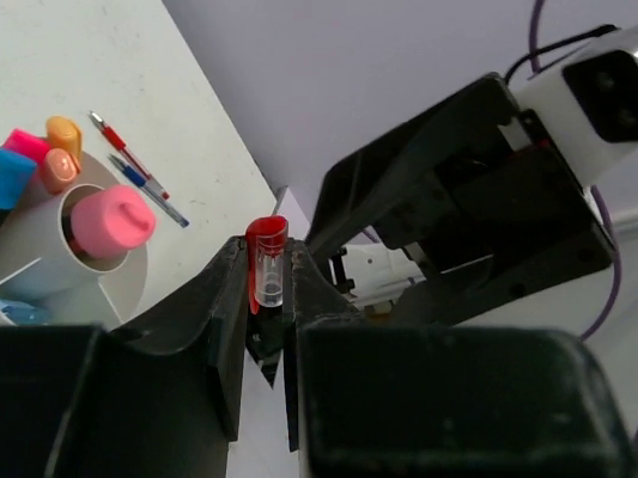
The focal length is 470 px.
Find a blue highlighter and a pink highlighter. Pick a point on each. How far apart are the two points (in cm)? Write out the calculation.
Blue highlighter: at (2, 177), depth ~ 27.5 cm
Pink highlighter: at (111, 221), depth ~ 28.4 cm
Offset in the image plane ~ 6.7 cm
Depth offset = 28.4 - 27.5 = 0.9 cm
Total distance = sqrt(offset in the image plane**2 + depth offset**2) = sqrt(6.7**2 + 0.9**2) = 6.8 cm
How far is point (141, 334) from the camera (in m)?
0.07
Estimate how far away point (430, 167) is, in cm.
21.1
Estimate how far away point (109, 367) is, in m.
0.04
